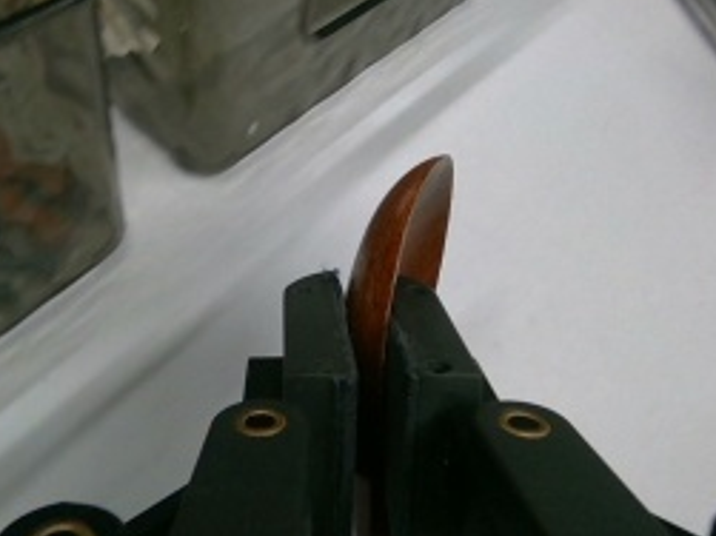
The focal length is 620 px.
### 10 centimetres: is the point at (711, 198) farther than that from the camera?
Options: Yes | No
Yes

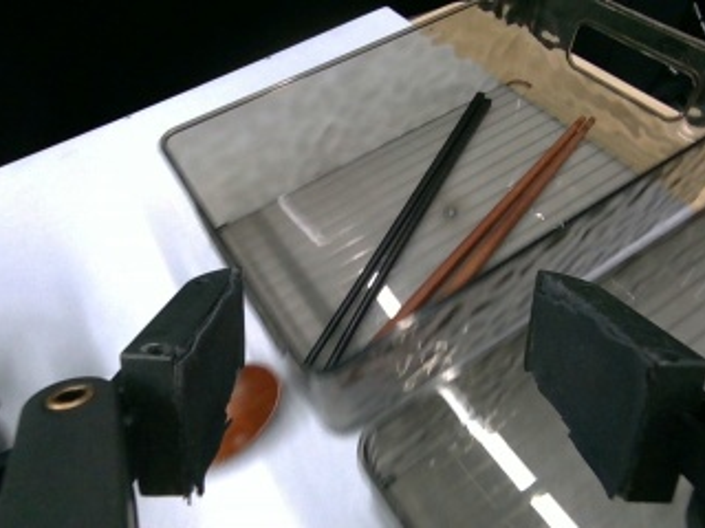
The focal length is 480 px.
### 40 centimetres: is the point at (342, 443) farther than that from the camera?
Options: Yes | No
No

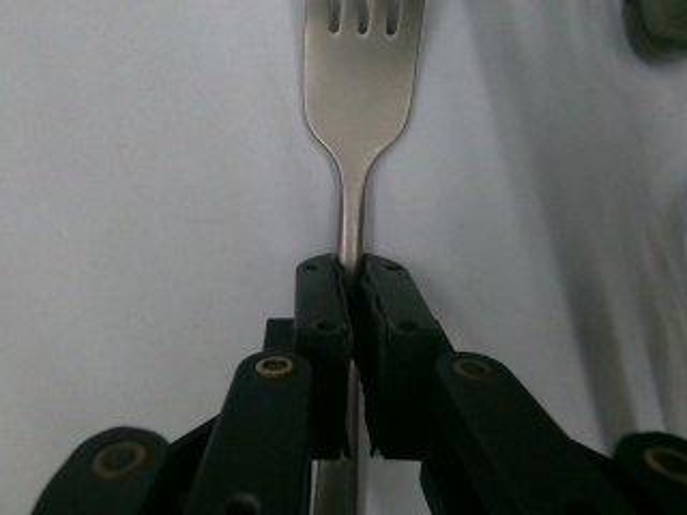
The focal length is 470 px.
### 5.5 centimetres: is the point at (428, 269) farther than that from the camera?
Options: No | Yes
Yes

